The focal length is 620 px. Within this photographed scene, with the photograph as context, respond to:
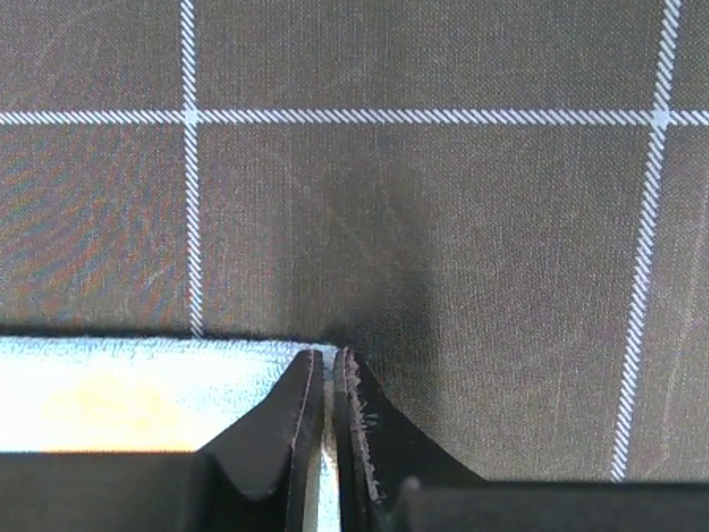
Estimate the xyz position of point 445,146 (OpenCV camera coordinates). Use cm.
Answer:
(2.0, -2.7, 14.1)

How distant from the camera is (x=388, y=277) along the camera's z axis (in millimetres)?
147

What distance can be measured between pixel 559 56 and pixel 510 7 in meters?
0.01

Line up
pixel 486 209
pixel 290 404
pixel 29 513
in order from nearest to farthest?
pixel 29 513
pixel 290 404
pixel 486 209

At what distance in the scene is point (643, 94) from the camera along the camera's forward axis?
13.3cm

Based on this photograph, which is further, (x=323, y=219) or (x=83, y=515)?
(x=323, y=219)

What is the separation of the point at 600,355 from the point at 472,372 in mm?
29

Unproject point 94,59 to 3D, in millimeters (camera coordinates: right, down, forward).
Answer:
(-63, -50, 149)

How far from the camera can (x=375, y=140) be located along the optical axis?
143 mm

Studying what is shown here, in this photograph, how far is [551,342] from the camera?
143mm

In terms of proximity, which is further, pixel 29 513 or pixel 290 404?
pixel 290 404

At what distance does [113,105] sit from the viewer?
151 mm

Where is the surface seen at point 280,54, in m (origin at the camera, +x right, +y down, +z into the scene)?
(-0.017, -0.048, 0.143)

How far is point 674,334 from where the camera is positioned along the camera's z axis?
0.14m

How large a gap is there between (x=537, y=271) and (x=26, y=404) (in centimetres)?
13.6

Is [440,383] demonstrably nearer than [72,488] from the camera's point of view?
No

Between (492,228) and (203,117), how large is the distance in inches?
2.85

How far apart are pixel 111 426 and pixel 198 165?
0.07m

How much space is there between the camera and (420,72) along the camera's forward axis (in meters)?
0.14

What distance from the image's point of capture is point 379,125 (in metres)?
0.14

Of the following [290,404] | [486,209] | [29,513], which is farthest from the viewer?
[486,209]

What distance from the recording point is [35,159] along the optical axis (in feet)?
0.51

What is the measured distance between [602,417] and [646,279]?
3.3 centimetres
